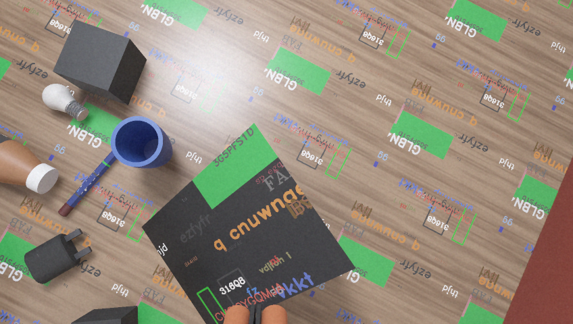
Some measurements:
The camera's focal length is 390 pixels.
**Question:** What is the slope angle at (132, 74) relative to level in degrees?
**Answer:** 90

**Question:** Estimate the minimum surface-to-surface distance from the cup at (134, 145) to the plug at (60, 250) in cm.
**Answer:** 9.5

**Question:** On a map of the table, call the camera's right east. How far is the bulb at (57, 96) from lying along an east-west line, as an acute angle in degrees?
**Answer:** 35

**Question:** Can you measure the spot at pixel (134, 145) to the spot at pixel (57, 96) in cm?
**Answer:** 10.0

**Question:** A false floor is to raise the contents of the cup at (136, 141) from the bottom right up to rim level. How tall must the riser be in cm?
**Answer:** 6.7

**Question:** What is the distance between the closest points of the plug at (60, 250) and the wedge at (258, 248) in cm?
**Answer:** 5.4

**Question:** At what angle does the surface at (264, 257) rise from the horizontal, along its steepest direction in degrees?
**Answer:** 42

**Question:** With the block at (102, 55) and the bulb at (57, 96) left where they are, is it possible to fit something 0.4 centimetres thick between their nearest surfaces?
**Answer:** Yep

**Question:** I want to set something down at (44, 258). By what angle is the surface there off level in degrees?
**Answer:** 0

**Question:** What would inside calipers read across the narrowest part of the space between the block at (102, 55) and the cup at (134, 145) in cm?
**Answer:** 4.1

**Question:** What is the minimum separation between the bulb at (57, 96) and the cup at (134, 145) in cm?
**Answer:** 6.7

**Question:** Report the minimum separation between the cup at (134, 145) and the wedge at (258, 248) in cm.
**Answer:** 3.6

